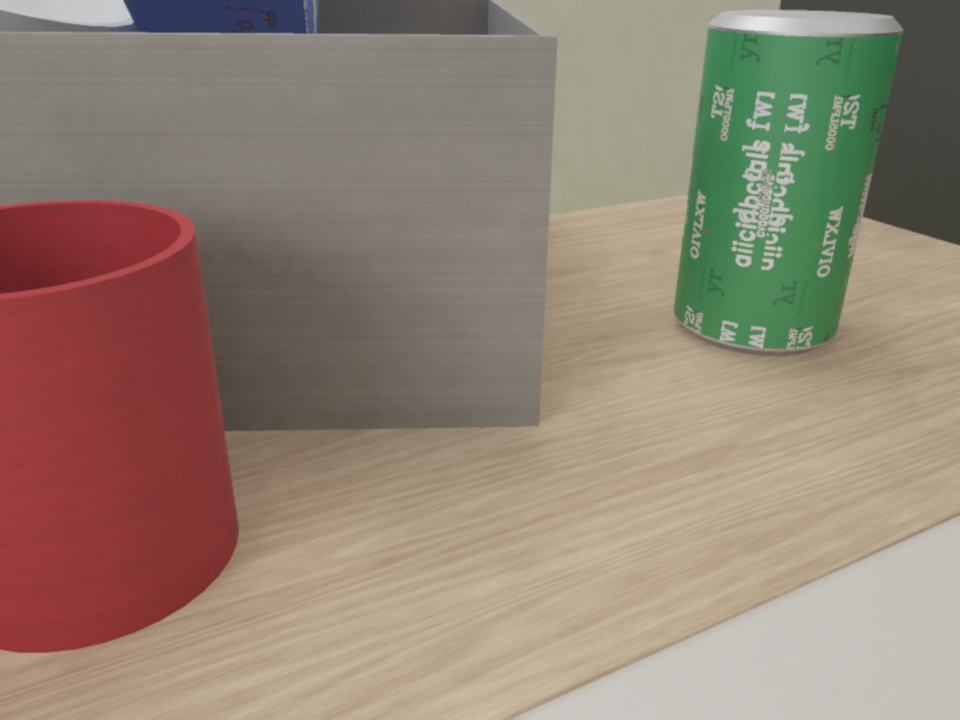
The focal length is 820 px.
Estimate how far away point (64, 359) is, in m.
0.154
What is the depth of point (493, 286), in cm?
24.7
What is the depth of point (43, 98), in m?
0.218
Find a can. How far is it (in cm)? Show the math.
Pixel: (781, 174)
Edges: (764, 355), (807, 11)
Apparent span = sqrt((807 - 764)^2 + (355 - 11)^2) = 347 px
Real span: about 12.2 cm
Distance = focal length * real span / apparent span = 820 * 12.2 / 347 = 28.8 cm
